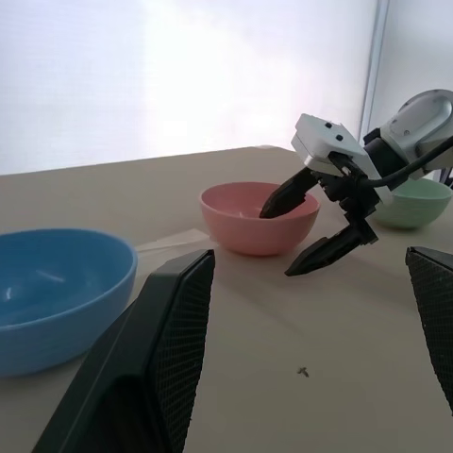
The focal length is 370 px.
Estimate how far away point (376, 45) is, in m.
1.241
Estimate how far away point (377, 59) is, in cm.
130.3
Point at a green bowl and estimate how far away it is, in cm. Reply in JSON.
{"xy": [421, 200], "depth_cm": 47.2}
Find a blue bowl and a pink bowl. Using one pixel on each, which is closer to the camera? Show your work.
Blue bowl: at (54, 287), depth ≈ 29.8 cm
Pink bowl: at (232, 207), depth ≈ 46.0 cm
Depths: 29.8 < 46.0
Answer: blue bowl
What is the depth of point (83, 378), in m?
0.059
